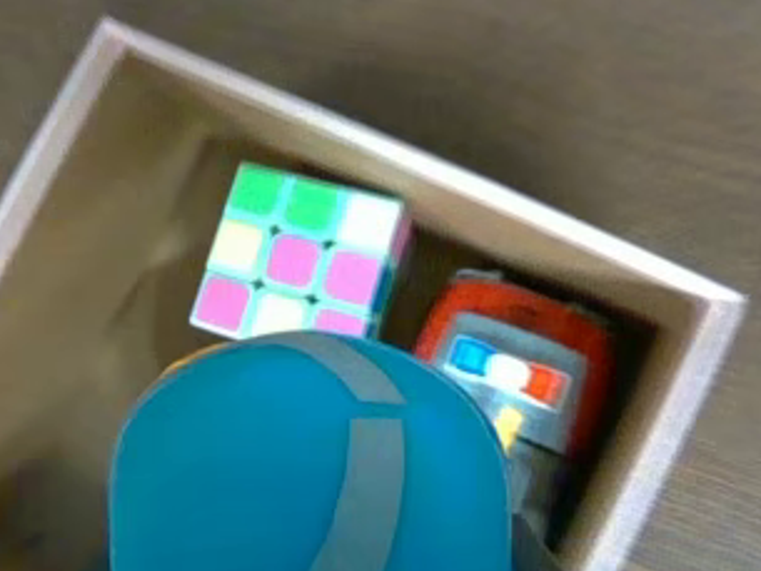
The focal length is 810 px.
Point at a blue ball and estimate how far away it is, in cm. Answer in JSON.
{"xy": [310, 557], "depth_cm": 7.1}
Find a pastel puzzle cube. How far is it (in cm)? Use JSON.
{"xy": [310, 240], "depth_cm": 26.4}
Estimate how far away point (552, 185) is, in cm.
30.6
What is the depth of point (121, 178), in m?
0.285
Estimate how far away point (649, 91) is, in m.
0.304
